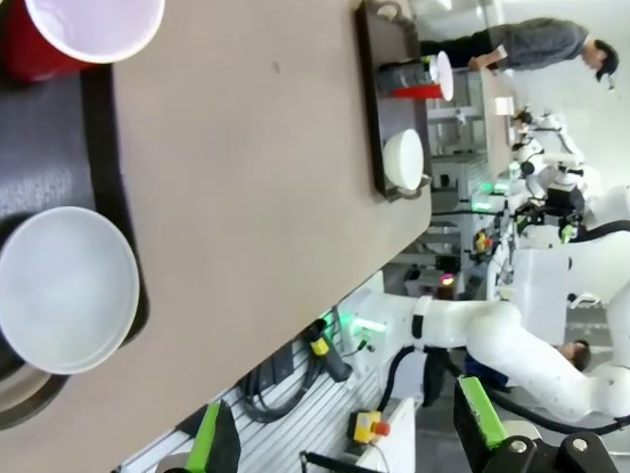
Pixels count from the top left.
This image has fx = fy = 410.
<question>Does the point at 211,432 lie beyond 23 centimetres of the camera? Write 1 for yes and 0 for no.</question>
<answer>0</answer>
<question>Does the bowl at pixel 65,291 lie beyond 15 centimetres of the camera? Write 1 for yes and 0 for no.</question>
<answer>1</answer>
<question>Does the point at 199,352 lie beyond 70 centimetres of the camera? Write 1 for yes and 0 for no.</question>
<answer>0</answer>
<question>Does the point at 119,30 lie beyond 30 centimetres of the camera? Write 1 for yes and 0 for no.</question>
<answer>0</answer>
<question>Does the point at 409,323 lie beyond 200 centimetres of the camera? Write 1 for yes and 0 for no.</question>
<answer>0</answer>
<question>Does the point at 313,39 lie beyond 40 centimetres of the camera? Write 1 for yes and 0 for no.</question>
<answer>1</answer>
